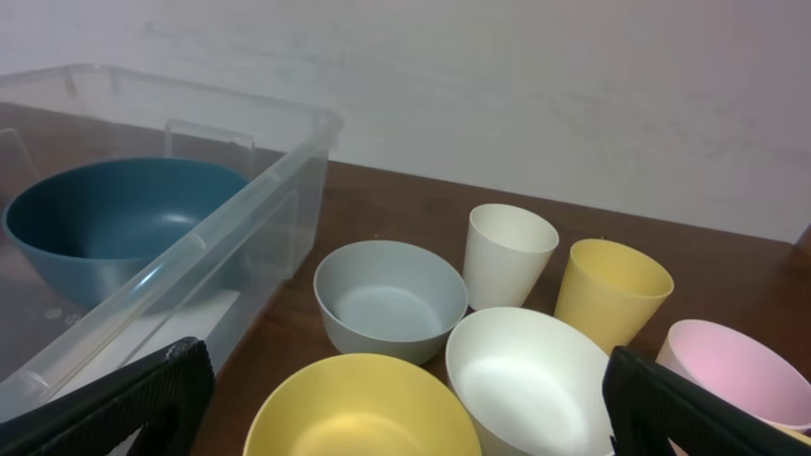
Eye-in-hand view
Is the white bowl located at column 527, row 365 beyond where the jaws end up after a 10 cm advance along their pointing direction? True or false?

true

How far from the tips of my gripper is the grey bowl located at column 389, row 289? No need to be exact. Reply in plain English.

Close to 29 cm.

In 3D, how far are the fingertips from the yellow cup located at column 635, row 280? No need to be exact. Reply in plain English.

Approximately 32 cm.

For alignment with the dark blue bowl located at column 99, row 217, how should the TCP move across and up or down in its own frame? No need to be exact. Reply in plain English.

Aligning the claw with the dark blue bowl located at column 99, row 217 in the end effector's frame takes 26 cm left and 7 cm down.

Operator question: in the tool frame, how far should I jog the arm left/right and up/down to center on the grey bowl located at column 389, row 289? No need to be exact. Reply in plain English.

To center the grey bowl located at column 389, row 289 on the tool axis, the gripper moves 1 cm left and 14 cm down.

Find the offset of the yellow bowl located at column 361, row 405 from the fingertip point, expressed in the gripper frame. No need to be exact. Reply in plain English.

That's 3 cm left, 14 cm down and 12 cm forward.

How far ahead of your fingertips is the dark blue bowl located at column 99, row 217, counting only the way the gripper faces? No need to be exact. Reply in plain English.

The dark blue bowl located at column 99, row 217 is 25 cm ahead.

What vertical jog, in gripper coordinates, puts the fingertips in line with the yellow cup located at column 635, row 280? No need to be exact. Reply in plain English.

The up/down offset of the yellow cup located at column 635, row 280 from the tool axis, in the tool frame, is 11 cm down.

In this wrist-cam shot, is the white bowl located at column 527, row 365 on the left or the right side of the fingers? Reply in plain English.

For the white bowl located at column 527, row 365, it's right.

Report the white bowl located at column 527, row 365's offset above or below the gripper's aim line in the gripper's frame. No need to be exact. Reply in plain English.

The gripper's vertical error to the white bowl located at column 527, row 365, expressed in its own frame, is 16 cm down.

